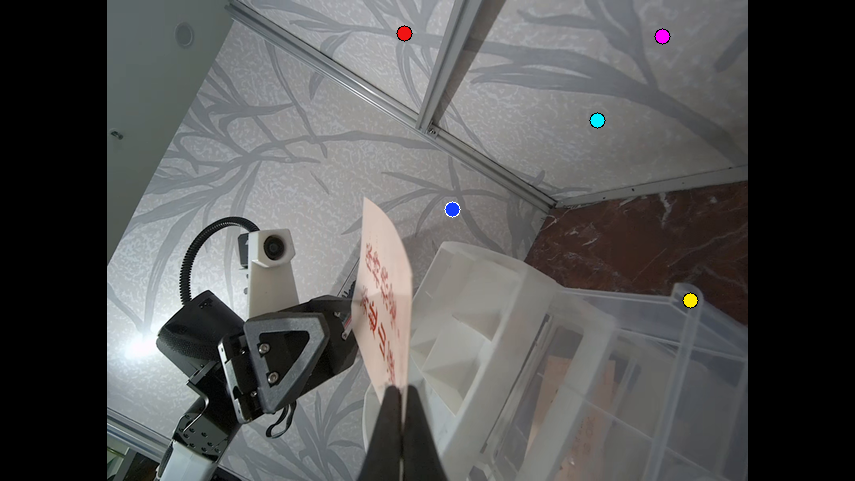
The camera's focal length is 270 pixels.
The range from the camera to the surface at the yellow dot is 6.1 in.
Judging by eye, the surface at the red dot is 18.5 in from the camera.
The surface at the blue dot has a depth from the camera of 29.8 in.
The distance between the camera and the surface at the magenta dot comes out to 12.1 in.
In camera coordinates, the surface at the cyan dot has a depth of 17.7 in.
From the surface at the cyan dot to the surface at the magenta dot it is 5.7 in.
